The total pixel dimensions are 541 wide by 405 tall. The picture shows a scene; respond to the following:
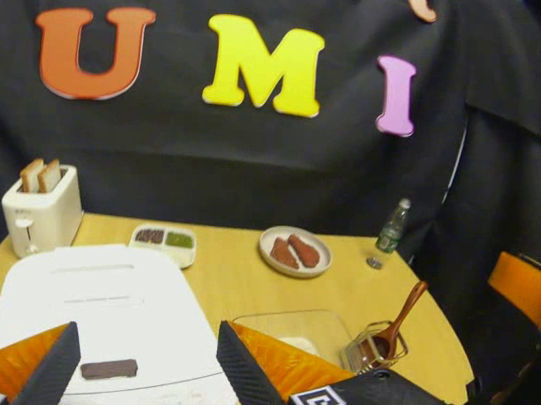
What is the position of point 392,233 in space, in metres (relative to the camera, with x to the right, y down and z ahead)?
(0.318, 0.086, 0.722)

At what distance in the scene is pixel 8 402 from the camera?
0.150 ft

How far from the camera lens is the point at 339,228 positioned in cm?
98.8

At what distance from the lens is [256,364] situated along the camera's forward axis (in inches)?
4.30

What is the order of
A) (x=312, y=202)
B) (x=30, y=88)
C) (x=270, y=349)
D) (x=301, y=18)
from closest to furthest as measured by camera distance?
1. (x=270, y=349)
2. (x=30, y=88)
3. (x=301, y=18)
4. (x=312, y=202)

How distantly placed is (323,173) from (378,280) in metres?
0.398

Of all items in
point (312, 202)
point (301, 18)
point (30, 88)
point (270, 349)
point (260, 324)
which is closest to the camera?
point (270, 349)

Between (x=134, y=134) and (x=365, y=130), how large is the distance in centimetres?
67.3

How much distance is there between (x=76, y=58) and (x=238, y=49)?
0.423m

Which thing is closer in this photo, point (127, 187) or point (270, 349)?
point (270, 349)

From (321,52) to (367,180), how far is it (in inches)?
17.85

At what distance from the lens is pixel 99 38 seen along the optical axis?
22.00 inches

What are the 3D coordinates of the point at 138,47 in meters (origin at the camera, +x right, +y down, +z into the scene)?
(-0.296, -0.455, 0.613)

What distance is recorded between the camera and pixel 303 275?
24.67 inches

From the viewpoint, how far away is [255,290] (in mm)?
562

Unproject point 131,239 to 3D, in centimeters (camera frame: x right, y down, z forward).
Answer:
(-28.3, 9.0, 57.0)

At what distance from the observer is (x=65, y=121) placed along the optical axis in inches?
23.63

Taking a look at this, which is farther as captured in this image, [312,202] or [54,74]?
[312,202]

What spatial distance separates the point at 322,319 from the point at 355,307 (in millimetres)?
163

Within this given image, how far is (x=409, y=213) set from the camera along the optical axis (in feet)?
3.166

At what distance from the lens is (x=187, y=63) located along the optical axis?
2.224 feet

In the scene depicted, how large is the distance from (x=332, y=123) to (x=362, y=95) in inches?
5.57
